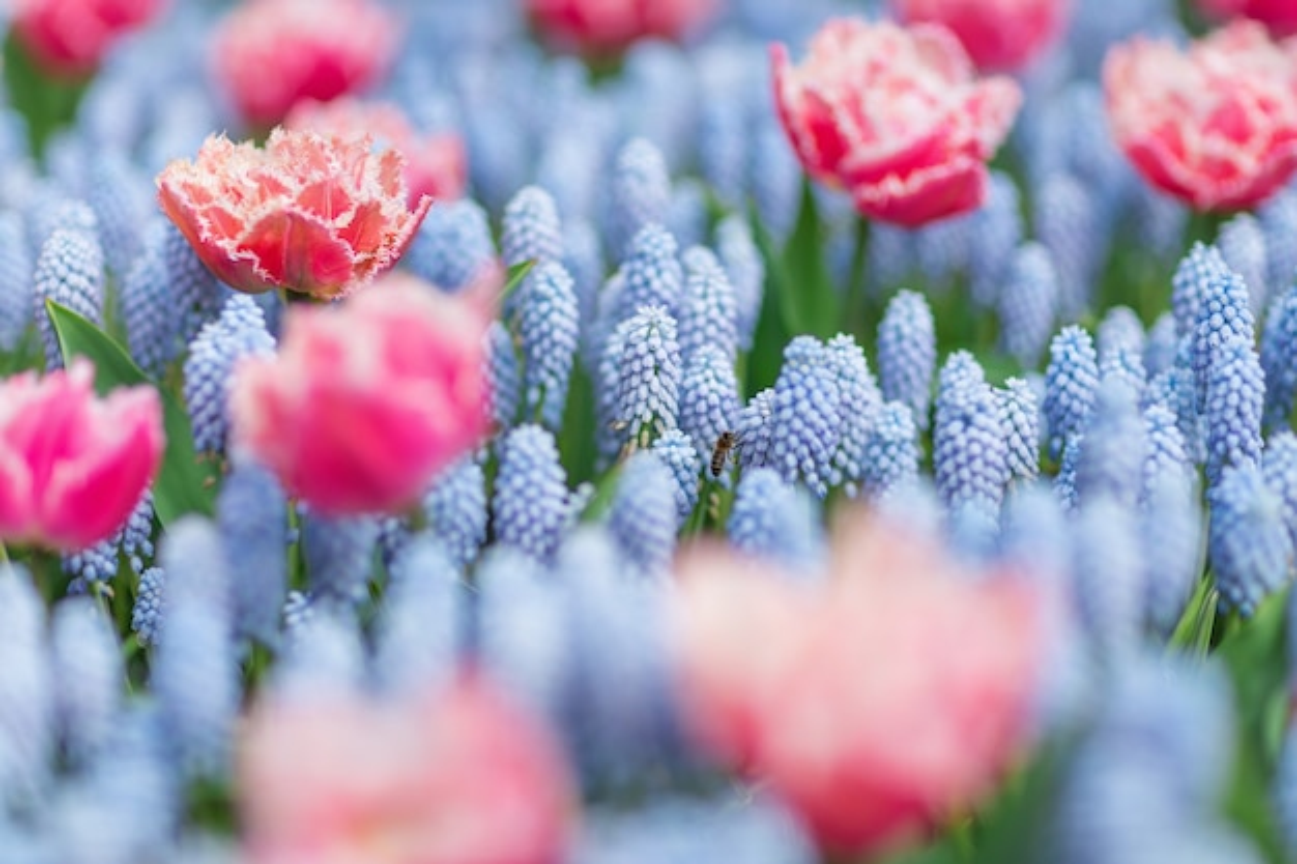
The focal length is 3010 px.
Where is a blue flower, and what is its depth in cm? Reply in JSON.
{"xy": [1248, 539], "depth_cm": 84.1}
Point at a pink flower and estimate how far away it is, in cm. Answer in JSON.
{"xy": [860, 680], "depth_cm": 66.2}
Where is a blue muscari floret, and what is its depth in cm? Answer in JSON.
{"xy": [255, 548], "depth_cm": 83.4}
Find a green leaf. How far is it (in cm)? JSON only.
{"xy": [123, 371], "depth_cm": 97.5}
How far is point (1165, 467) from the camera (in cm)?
89.6
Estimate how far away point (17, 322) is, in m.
1.06
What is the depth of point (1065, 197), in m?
1.22
